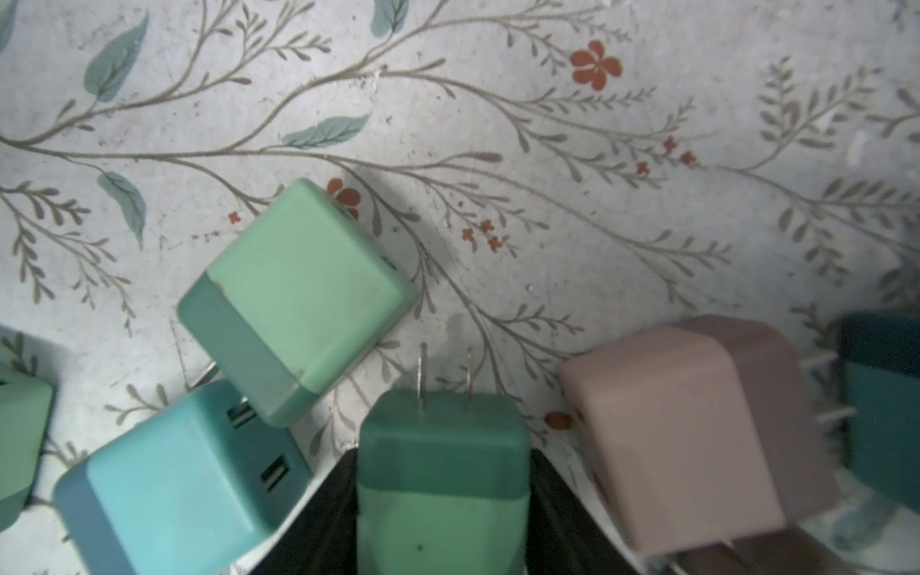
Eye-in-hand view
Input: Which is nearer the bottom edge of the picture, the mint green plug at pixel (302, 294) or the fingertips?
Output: The fingertips are closer to the bottom edge than the mint green plug at pixel (302, 294).
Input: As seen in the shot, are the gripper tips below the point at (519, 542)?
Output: No.
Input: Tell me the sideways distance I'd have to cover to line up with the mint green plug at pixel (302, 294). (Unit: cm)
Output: Best guess: 3.5 centimeters to the left.
